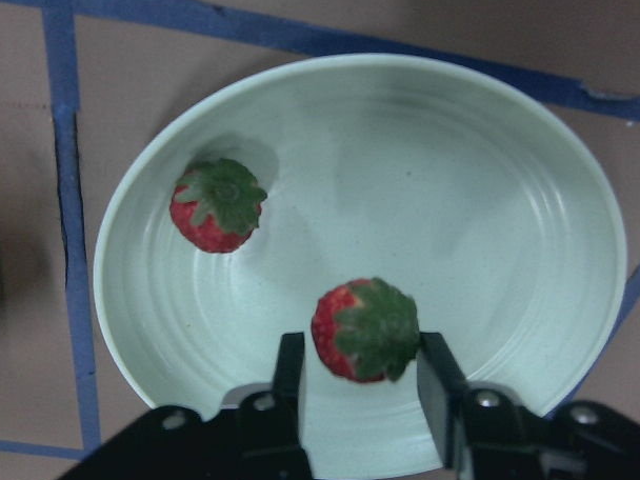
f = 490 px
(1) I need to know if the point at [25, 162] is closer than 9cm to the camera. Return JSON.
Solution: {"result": false}
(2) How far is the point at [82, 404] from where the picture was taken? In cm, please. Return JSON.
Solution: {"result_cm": 25.0}
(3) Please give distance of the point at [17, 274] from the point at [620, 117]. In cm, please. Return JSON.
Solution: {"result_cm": 24.2}
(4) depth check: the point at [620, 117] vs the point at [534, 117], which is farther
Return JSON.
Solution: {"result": "point at [620, 117]"}
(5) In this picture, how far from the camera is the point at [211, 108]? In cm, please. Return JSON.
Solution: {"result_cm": 14.5}
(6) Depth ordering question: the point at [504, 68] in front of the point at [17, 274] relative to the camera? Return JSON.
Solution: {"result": true}
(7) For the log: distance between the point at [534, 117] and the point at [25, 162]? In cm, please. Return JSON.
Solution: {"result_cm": 17.6}
